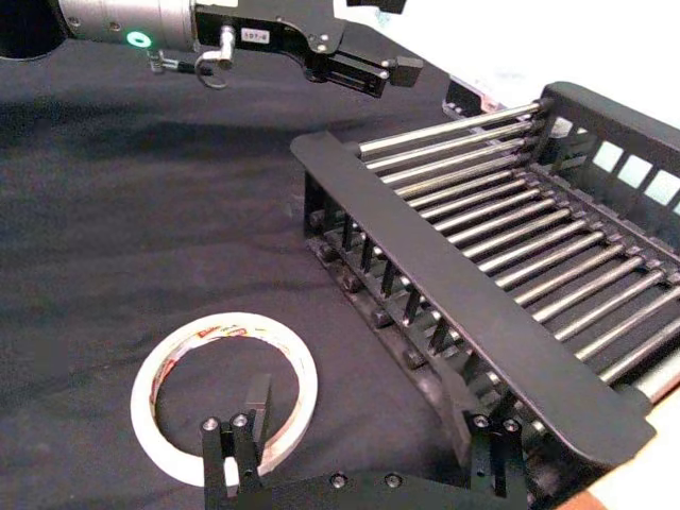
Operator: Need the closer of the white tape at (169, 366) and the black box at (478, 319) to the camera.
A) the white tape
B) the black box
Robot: B
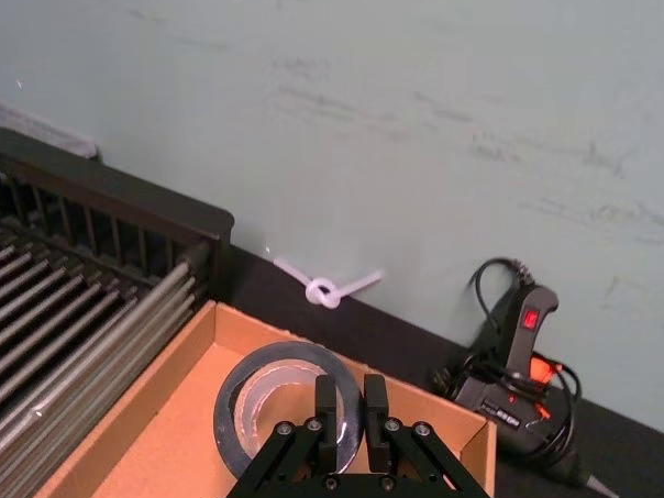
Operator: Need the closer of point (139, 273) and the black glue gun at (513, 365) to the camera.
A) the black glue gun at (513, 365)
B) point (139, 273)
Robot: A
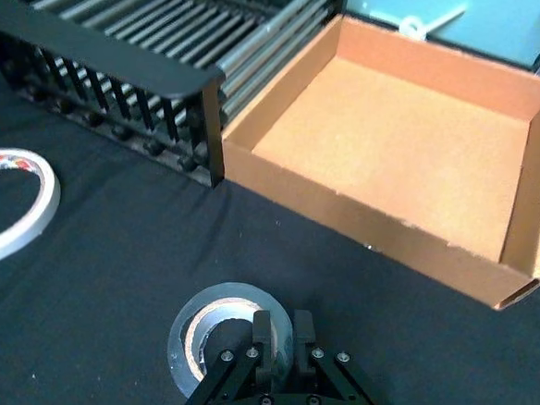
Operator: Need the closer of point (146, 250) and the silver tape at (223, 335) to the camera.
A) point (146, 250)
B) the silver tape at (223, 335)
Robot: B
